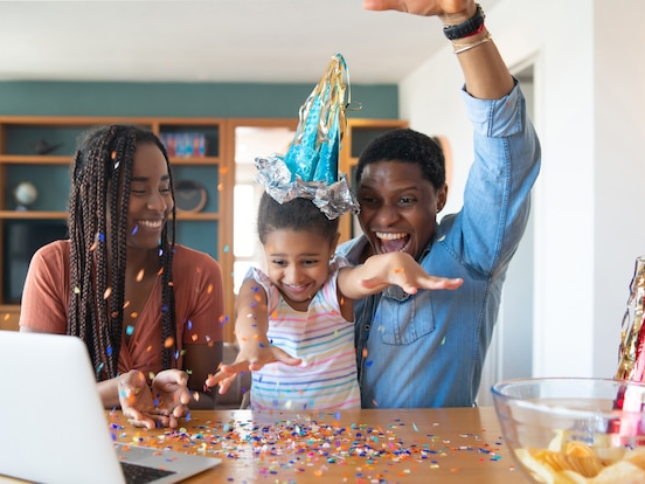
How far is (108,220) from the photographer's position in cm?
200

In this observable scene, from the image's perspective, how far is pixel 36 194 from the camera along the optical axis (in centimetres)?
746

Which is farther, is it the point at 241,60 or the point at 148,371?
the point at 241,60

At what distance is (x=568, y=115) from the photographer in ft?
13.0

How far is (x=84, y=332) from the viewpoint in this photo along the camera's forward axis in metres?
1.95

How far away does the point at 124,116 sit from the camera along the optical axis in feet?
24.5

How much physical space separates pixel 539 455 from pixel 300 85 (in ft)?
22.5

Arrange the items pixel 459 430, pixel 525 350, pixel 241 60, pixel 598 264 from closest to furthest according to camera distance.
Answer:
pixel 459 430 < pixel 598 264 < pixel 525 350 < pixel 241 60

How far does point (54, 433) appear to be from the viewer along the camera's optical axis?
1.10 meters

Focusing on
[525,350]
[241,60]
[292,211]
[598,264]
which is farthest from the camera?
[241,60]

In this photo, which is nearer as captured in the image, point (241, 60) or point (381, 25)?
point (381, 25)

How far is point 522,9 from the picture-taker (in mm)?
4590

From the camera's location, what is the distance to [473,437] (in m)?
1.45

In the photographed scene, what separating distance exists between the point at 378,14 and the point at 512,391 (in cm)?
433

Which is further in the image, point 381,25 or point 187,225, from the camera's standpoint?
point 187,225

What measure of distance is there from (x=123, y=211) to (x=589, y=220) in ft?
8.39

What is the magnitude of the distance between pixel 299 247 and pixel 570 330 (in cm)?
262

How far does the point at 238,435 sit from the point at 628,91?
3.01 meters

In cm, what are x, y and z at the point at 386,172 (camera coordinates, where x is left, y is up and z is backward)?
(-17, 18, -193)

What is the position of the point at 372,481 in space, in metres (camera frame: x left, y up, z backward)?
(-0.08, -0.38, -1.17)

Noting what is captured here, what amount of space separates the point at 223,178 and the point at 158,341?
5.31 metres

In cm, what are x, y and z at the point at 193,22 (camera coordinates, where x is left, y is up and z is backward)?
(94, 159, -535)

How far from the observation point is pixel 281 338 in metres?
1.88
